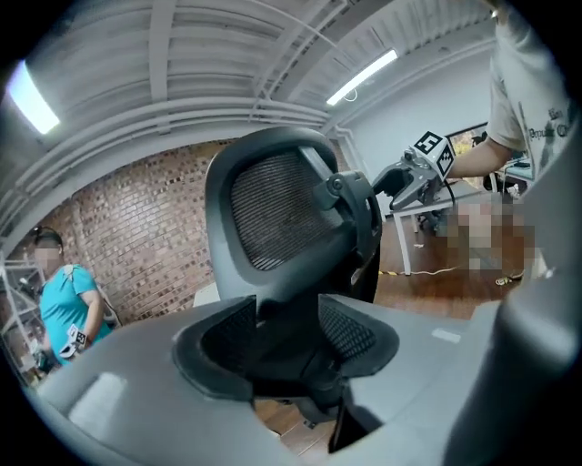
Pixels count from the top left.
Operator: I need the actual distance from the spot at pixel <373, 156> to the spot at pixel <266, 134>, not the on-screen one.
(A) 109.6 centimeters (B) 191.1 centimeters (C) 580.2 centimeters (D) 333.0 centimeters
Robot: D
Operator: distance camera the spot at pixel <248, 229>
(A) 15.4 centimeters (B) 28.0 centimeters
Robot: A
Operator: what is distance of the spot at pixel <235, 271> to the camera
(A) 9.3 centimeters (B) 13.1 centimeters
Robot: B
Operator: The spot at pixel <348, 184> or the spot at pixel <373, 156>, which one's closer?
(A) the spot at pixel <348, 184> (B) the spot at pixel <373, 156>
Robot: A
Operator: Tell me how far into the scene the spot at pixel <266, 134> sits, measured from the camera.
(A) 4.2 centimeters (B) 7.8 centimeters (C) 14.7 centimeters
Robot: C
